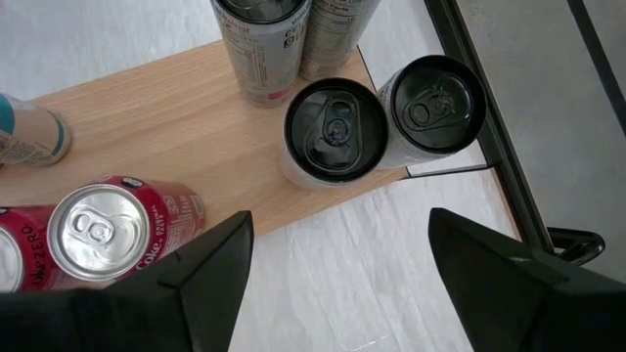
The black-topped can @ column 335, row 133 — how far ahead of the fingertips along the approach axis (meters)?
It's 0.061 m.
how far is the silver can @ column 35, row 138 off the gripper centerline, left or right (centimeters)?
About 22.7 cm to the left.
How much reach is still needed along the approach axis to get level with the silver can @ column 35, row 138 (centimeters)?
Still 14.4 cm.
